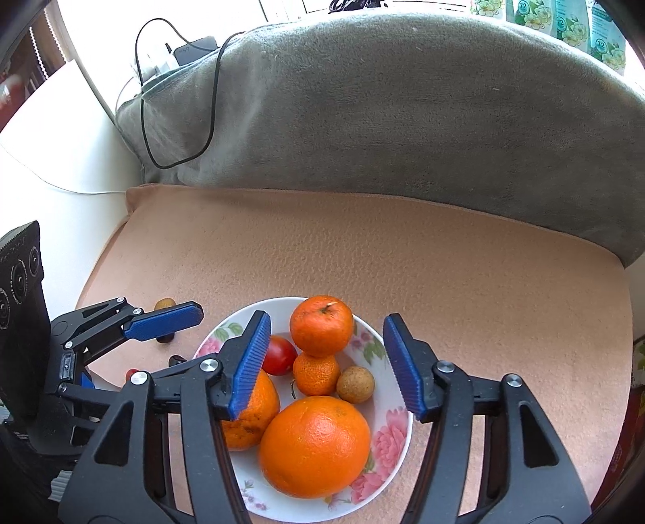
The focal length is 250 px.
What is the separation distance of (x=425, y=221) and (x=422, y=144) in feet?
0.25

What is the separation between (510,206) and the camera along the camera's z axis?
0.18 metres

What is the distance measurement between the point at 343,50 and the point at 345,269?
180 millimetres

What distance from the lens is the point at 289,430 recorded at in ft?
0.36

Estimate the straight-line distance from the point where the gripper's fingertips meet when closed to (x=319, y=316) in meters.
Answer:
0.02

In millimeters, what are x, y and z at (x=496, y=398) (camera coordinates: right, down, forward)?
(57, 47, 56)

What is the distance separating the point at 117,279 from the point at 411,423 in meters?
0.45

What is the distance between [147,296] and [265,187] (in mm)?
222

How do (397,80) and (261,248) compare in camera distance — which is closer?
(397,80)

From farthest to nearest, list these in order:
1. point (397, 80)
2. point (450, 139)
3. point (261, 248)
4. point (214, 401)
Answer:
point (261, 248)
point (450, 139)
point (397, 80)
point (214, 401)

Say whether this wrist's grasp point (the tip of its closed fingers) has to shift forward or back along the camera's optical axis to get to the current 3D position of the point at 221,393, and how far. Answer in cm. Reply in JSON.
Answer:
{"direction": "back", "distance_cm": 6.6}

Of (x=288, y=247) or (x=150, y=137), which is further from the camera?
(x=150, y=137)

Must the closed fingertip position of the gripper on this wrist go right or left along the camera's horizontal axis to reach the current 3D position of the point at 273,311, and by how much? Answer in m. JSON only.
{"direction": "left", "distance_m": 0.042}

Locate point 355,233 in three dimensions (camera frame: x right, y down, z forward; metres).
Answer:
(0.031, -0.020, 0.238)

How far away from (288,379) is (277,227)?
0.16 m

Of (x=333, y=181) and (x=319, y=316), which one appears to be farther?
(x=333, y=181)

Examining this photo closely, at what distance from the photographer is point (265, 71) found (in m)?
0.16

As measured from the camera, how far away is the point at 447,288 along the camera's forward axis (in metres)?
0.19

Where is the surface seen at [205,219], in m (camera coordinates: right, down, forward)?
(-0.167, -0.049, 0.320)

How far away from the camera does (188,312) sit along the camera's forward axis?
146 millimetres

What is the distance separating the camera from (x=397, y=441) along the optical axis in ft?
0.38

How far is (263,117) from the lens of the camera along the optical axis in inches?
7.46

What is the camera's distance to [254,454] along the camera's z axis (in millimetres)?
140

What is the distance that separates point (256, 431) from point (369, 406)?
0.08m

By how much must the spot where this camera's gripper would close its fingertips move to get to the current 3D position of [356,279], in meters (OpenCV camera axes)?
(0.027, -0.014, 0.088)

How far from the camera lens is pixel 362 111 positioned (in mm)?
160

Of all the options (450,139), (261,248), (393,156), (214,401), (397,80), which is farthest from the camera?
(261,248)
